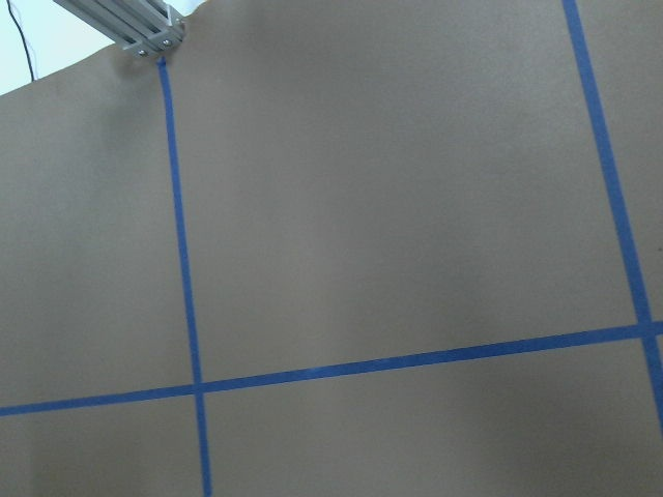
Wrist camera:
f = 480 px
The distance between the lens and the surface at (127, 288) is 52 cm.
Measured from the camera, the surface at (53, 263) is 56 cm away.
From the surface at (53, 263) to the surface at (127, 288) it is 11 cm.
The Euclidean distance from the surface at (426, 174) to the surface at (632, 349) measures 21 cm.
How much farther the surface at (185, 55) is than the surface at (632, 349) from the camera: 17 cm.
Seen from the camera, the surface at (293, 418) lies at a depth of 44 cm.
